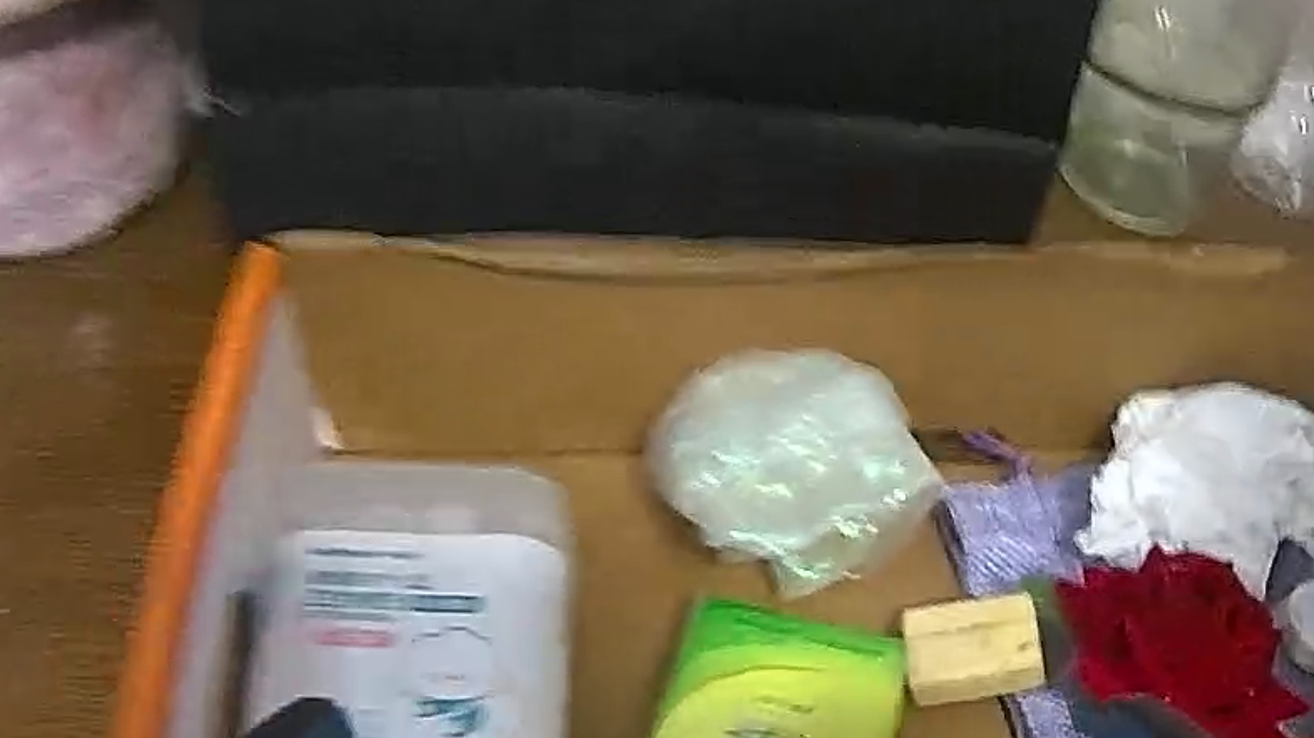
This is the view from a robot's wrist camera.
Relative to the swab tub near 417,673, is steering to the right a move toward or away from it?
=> Away from
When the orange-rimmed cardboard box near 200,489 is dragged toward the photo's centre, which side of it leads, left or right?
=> Right
